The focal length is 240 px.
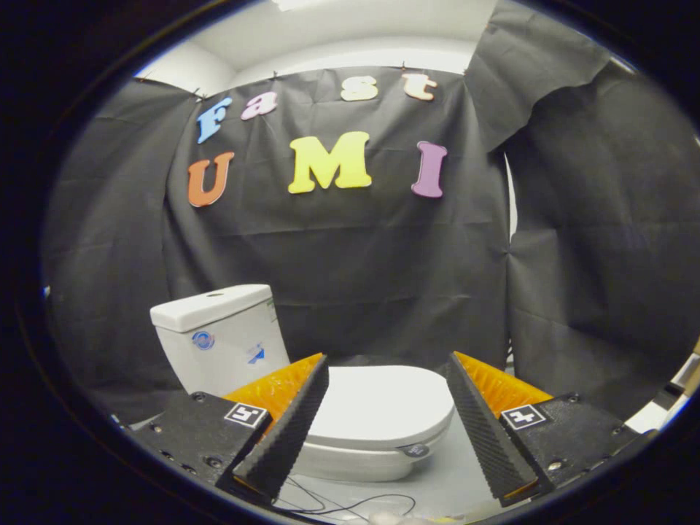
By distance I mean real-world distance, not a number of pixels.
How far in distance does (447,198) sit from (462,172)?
0.574ft

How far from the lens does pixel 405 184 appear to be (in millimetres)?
999

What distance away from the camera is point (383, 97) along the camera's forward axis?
945 mm

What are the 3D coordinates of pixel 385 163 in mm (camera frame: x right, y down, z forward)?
(145, -526, 992)

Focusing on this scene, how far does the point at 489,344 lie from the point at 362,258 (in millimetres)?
813

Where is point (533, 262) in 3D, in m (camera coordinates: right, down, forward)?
(0.712, -0.005, 0.717)

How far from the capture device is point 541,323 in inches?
25.07

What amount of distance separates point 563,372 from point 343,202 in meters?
1.199

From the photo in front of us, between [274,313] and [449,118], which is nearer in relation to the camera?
[274,313]

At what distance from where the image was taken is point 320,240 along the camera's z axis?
1.094m

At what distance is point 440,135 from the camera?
93.6 centimetres

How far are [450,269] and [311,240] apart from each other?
674 millimetres

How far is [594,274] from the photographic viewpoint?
386 mm

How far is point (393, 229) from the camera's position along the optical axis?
41.52 inches

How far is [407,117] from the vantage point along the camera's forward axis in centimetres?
93.6

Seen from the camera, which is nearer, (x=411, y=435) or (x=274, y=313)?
(x=411, y=435)

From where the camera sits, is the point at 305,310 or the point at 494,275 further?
the point at 305,310
